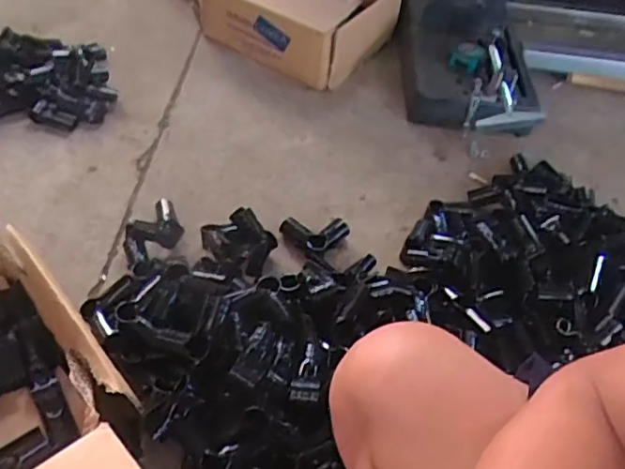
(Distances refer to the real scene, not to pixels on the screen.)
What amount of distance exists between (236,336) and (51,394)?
0.736 feet

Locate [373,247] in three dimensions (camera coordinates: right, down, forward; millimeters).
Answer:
(101, 21, 992)

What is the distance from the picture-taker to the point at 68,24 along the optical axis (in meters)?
1.528

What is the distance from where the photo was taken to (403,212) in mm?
1024

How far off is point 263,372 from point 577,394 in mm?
386

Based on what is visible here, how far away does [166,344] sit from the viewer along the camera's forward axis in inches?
29.14

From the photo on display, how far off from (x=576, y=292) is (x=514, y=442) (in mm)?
538

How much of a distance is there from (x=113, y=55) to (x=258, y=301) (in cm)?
92.9

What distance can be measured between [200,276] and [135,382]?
0.155 m

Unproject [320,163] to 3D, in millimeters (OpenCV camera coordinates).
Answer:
(15, -134, 1145)

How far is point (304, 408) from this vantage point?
26.94 inches

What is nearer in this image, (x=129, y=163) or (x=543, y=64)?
(x=129, y=163)

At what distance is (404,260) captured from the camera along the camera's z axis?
3.059 ft

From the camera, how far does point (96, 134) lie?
117.0 cm

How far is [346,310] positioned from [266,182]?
0.381 meters

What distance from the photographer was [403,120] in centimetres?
128.7

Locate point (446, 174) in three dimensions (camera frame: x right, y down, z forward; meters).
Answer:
(0.245, -0.109, 1.108)

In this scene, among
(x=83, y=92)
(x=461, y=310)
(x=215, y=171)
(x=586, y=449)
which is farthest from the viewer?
(x=83, y=92)

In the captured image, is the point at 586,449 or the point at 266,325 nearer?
the point at 586,449

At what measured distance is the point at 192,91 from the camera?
4.310 feet

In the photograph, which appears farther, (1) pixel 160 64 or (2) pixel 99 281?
(1) pixel 160 64

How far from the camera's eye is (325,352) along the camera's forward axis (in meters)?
0.757

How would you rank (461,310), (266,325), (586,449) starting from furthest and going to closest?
(461,310) > (266,325) > (586,449)
